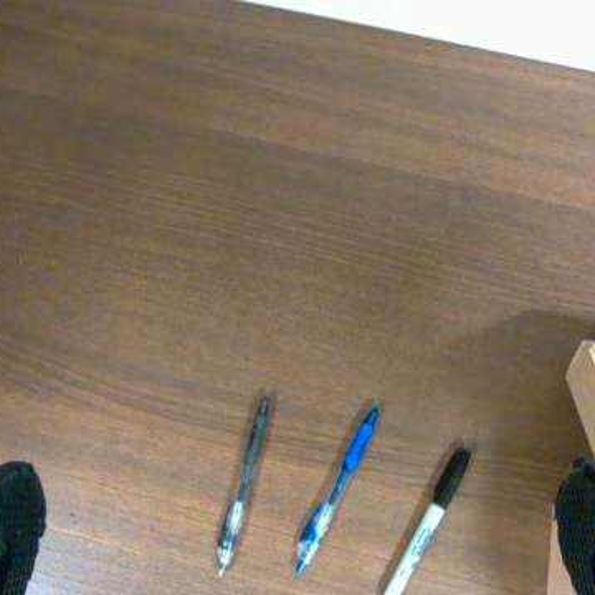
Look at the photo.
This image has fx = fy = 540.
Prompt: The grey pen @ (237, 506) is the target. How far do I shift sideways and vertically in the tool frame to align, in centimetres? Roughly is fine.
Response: The in-plane displacement from the gripper axis to the grey pen @ (237, 506) amounts to 6 centimetres left and 27 centimetres down.

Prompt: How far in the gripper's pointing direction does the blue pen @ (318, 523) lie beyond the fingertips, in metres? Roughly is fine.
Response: Around 0.24 metres to go.

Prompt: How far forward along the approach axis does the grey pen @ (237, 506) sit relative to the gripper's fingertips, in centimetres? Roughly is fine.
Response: About 25 centimetres.

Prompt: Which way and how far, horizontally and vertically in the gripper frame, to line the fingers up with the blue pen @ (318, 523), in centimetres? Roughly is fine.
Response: Move the gripper 1 centimetre right and 28 centimetres down.

